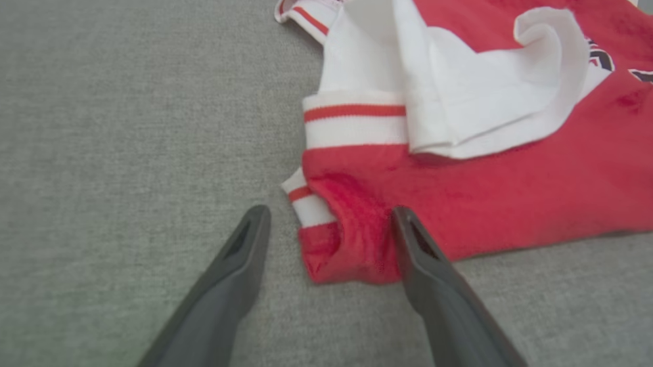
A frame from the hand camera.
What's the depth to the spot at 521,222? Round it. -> Approximately 4 inches.
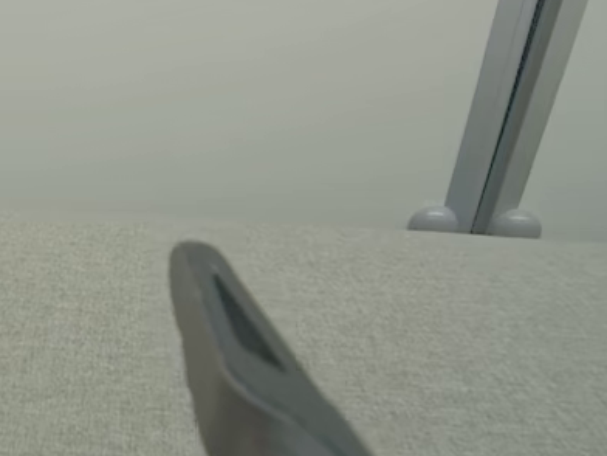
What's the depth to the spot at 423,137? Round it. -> Approximately 28 inches.
